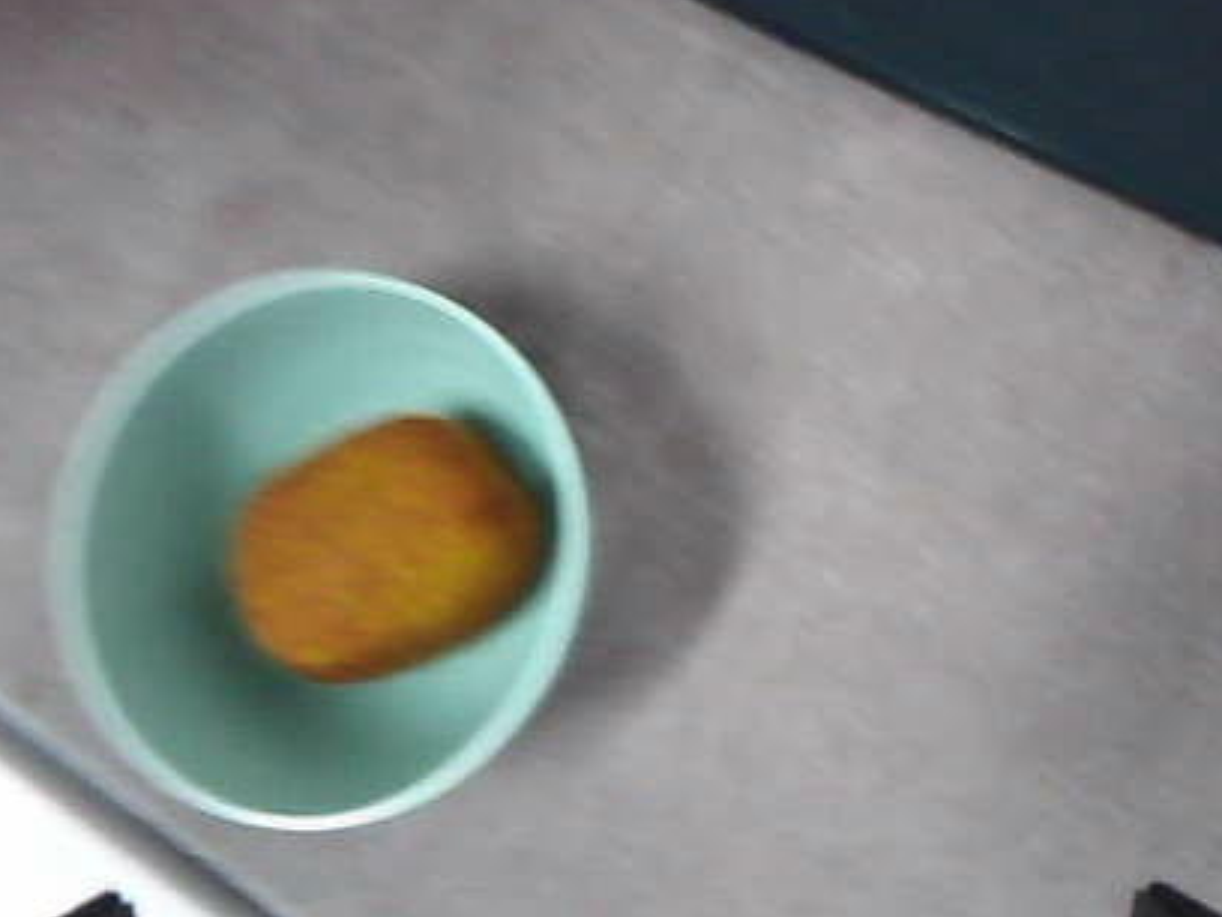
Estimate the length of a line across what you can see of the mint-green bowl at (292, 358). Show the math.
True span ≈ 12.1 cm
Opposite edges: (320, 271), (320, 828)
Span in the image = 828 - 271 = 557 px
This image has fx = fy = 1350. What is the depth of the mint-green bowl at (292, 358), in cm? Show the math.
Distance from the camera = focal length * true span / span in the image = 1350 * 12.1 / 557 = 29.3 cm
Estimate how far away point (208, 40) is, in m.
0.36
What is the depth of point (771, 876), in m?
0.32
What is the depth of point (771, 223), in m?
0.33
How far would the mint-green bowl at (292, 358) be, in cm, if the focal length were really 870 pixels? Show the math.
Distance from the camera = focal length * true span / span in the image = 870 * 12.1 / 557 = 18.9 cm
